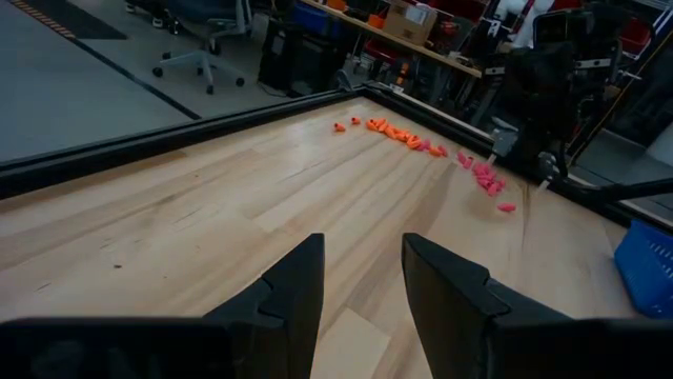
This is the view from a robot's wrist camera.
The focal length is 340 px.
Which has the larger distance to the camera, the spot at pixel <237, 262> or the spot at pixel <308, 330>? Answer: The spot at pixel <237, 262>
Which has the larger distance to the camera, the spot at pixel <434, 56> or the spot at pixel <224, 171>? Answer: The spot at pixel <434, 56>
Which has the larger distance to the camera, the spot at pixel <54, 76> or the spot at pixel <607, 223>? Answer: The spot at pixel <54, 76>
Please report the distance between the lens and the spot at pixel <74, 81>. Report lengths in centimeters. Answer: 202.3 cm
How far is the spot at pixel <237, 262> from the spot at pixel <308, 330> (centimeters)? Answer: 21.4 cm
